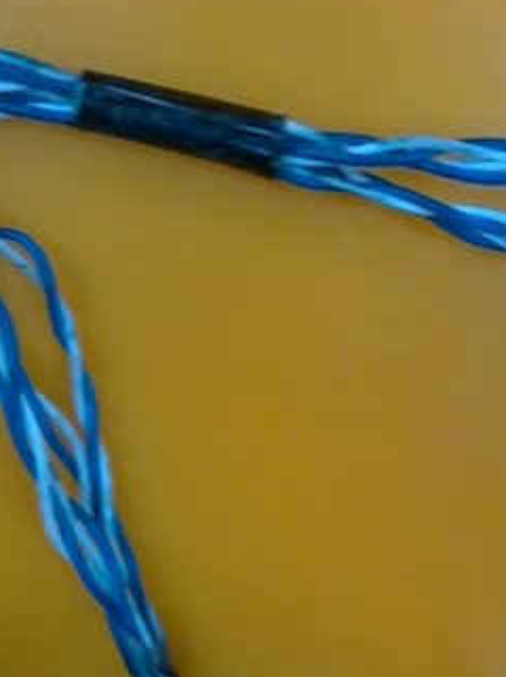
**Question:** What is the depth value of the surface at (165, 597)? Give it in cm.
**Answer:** 10 centimeters or so.

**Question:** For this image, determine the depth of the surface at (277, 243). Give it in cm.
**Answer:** Looks like 9 centimeters.

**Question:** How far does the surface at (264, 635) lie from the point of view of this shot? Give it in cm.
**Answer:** About 10 centimeters from the camera.

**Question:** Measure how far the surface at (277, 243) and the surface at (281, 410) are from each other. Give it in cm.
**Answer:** I get 2 centimeters.

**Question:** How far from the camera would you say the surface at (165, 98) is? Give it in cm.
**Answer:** Its depth is about 8 centimeters.

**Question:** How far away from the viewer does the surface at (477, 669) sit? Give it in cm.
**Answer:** 10 centimeters.

